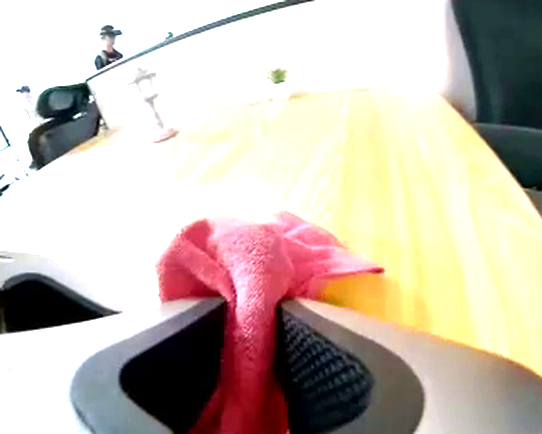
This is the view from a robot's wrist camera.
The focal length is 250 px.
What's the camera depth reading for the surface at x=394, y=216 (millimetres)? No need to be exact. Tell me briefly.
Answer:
Looks like 228mm.
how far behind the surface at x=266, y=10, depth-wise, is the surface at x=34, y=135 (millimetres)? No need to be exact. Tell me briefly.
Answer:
Around 243mm deeper.
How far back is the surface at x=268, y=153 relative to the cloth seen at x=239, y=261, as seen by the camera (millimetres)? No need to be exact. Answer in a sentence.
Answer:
The surface at x=268, y=153 sits 287mm further back.
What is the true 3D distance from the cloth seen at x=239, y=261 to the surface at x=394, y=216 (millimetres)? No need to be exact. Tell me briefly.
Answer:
Straight line: 179mm.
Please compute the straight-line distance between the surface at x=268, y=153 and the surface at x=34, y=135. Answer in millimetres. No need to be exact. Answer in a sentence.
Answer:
I'd say 1063mm.
